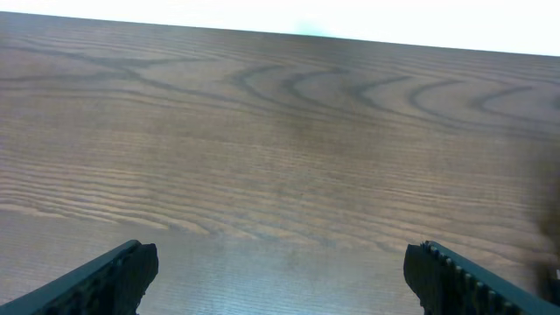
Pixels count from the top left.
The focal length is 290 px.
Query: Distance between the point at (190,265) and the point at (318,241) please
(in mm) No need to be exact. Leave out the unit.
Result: 185
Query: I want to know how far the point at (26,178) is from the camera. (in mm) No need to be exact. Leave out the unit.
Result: 439
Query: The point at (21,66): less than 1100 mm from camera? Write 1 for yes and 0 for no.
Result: 1
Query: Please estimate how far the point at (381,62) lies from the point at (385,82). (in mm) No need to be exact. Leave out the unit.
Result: 39
